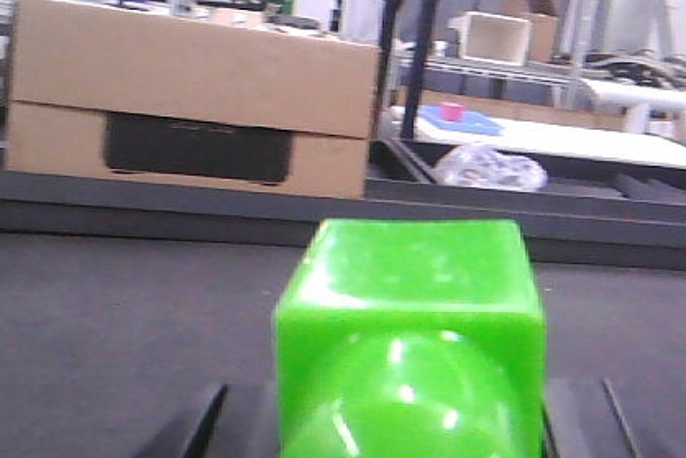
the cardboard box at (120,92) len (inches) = 17
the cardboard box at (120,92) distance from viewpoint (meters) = 1.01
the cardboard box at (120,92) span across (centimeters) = 21
